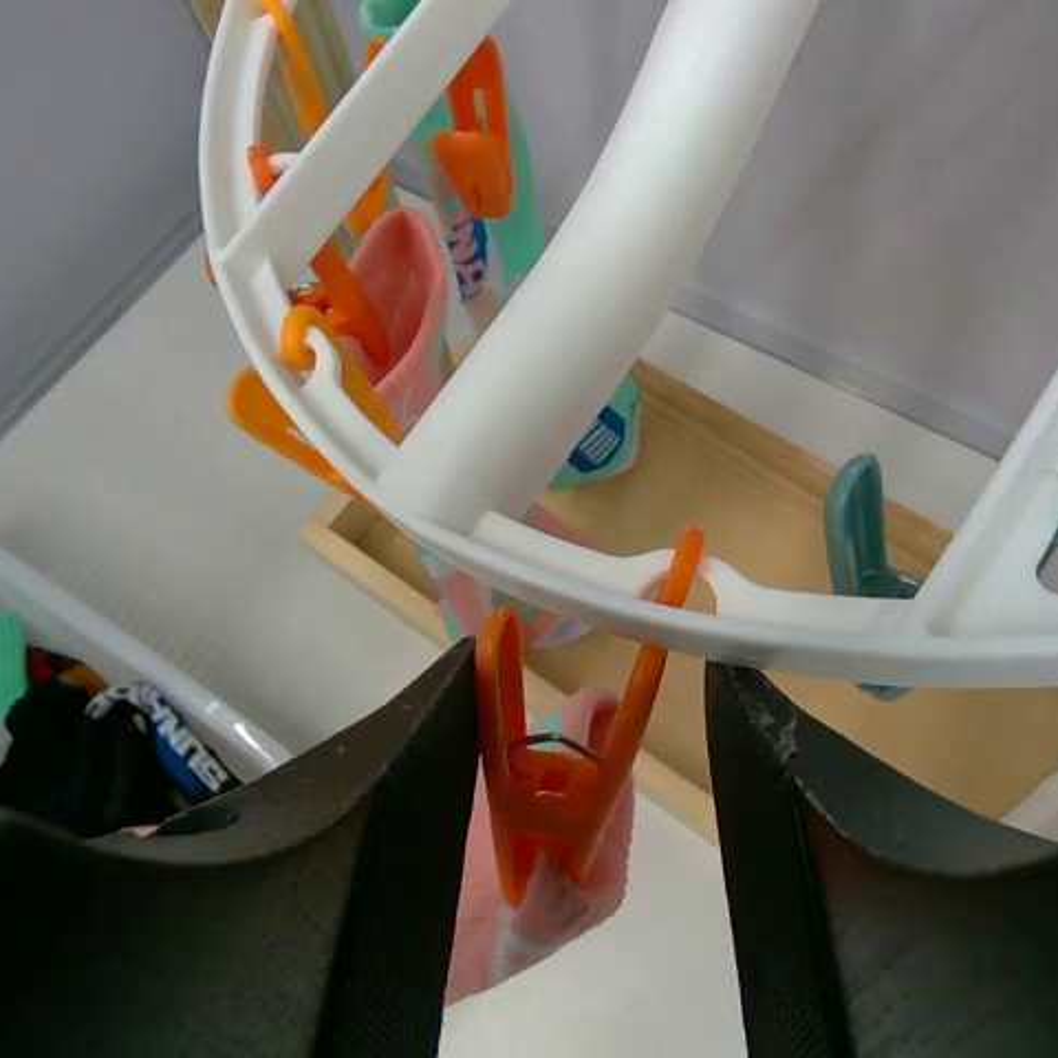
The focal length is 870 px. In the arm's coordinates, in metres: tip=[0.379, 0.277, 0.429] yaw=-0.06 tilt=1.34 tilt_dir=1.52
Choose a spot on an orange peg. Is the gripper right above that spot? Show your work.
Orange peg: at (563, 772)
Going straight down, the gripper lands at: (593, 653)
Offset right in the picture ≈ -0.005 m
Offset up in the picture ≈ -0.021 m
Picture right, in the arm's axes = (cos(yaw), sin(yaw)) = (cos(-0.06), sin(-0.06)) = (0.998, -0.060)
Picture up, in the arm's axes = (-sin(yaw), cos(yaw)) = (0.060, 0.998)
Move = offset right × picture right + offset up × picture up = -0.005 × (0.998, -0.060) + (-0.021) × (0.060, 0.998) = (-0.006, -0.021) m
Goal = tip + move = (0.379, 0.277) + (-0.006, -0.021) = (0.373, 0.256) m
Distance to move = √((-0.006)² + (-0.021)²) = 0.022 m
Lined up (within 0.02 m)? 0.022 ≥ 0.02, so no
